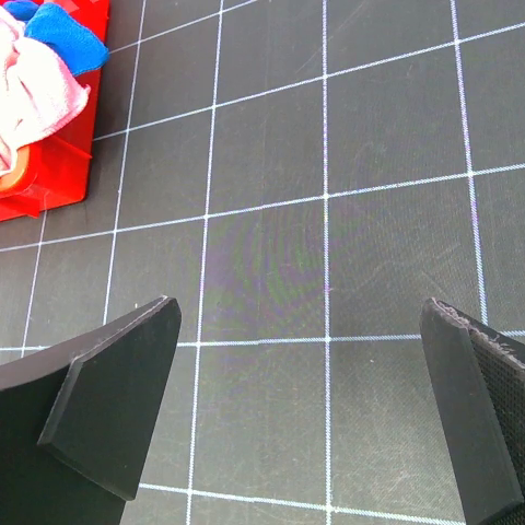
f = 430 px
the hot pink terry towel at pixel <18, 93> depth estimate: 360 mm.
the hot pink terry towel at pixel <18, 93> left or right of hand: Left.
